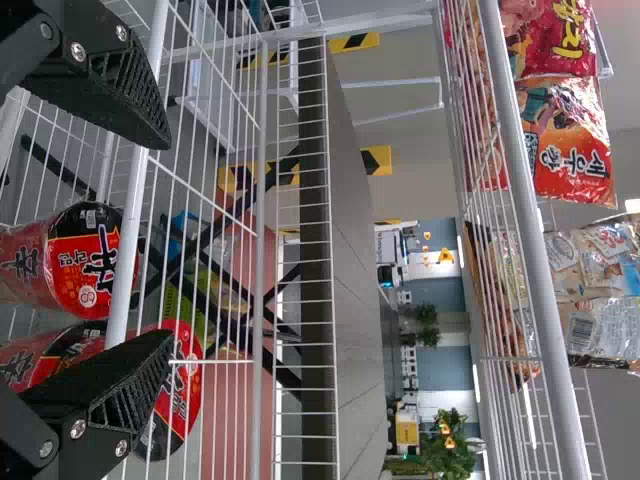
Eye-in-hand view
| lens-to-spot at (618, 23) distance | 1.5 meters |
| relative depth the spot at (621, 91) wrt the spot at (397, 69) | -0.3 meters |
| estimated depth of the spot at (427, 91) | 1.7 meters |
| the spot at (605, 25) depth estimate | 1.6 meters |
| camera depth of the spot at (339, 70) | 1.8 meters |
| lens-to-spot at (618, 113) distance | 1.4 meters |
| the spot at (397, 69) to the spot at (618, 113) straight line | 0.9 meters |
